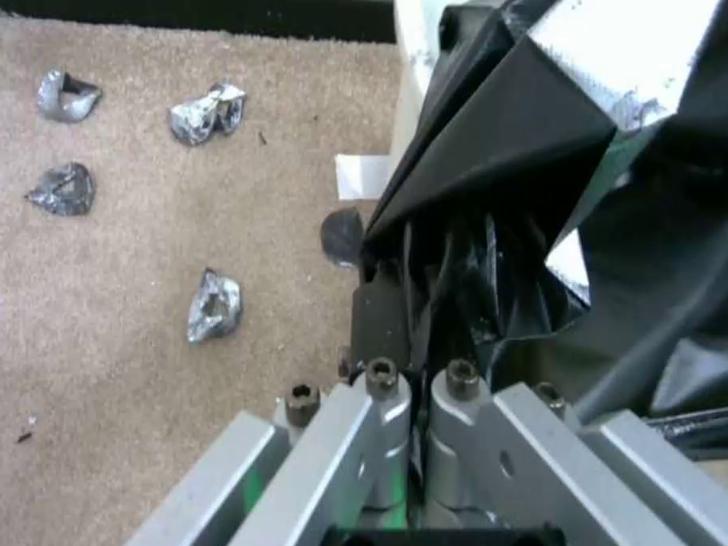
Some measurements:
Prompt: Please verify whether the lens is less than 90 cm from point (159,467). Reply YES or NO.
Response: YES

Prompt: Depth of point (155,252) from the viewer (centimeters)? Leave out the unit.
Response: 41.3

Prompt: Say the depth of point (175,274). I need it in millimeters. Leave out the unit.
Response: 409

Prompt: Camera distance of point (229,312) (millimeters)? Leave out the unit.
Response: 404

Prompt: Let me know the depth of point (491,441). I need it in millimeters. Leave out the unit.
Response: 88

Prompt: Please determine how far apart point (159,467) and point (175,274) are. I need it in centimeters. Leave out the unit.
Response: 14.3

